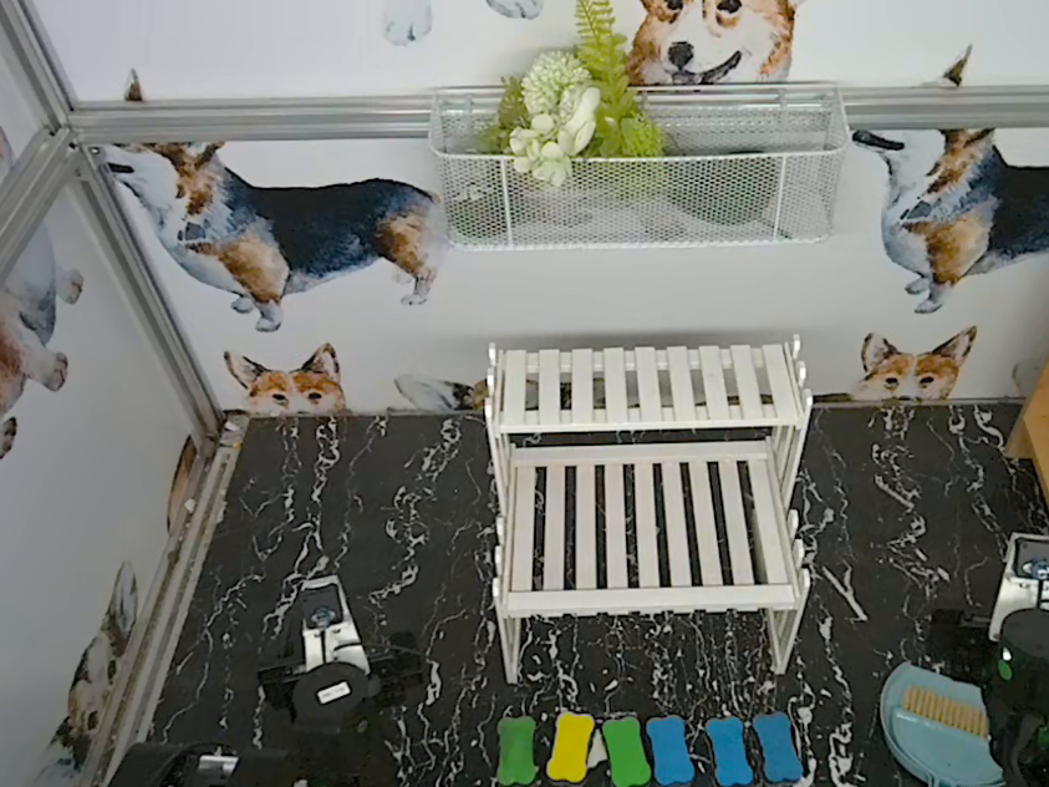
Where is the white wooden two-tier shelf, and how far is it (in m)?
(658, 482), 0.997 m
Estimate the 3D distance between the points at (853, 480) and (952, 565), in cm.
16.3
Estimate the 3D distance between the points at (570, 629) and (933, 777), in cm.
40.1
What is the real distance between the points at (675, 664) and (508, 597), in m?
0.222
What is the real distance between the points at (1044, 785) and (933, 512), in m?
0.518
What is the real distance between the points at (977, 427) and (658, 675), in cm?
57.0
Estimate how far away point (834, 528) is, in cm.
112.1
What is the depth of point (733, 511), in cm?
97.3
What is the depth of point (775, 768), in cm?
90.5
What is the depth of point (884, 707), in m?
0.950
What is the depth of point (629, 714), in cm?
96.6
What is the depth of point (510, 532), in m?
0.943
